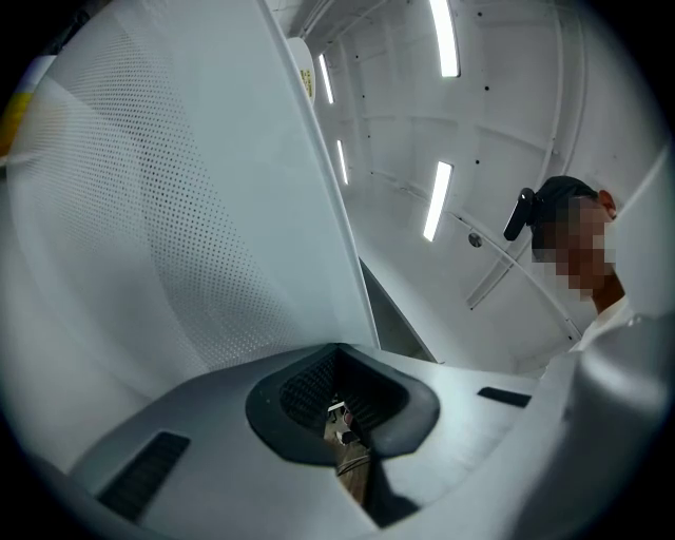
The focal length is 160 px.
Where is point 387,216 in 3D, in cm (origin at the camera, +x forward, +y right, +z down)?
(437.9, 147.7, -143.7)

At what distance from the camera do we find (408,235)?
3.819 meters

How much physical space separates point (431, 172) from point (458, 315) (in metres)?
2.880

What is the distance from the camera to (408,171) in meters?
3.054

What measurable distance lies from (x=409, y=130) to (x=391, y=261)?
2.939m

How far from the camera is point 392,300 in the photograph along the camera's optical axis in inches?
123.05

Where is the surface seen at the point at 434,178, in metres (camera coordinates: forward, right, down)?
(2.568, 1.880, -1.692)

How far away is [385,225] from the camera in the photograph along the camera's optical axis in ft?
14.102

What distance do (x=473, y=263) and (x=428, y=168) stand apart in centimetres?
198.6

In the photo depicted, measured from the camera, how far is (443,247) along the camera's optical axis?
290.2 cm

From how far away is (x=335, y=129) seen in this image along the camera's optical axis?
4090 mm

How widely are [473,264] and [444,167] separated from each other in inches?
73.25

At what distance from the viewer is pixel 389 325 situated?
14.382ft

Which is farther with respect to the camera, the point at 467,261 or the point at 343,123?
the point at 343,123

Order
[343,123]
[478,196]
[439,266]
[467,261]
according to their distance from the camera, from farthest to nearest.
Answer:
[343,123] → [439,266] → [467,261] → [478,196]

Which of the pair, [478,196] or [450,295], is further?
[450,295]

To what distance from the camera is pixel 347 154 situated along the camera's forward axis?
4464mm

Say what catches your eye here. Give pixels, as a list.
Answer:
- perforated door panel (179,211)
